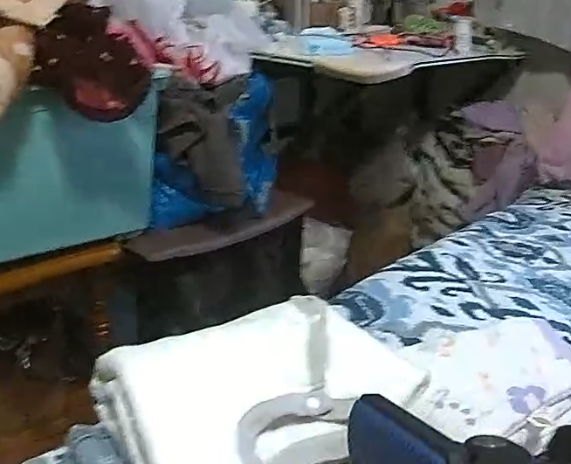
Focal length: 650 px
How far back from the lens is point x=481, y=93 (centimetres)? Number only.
184

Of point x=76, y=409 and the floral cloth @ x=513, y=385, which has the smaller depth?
floral cloth @ x=513, y=385

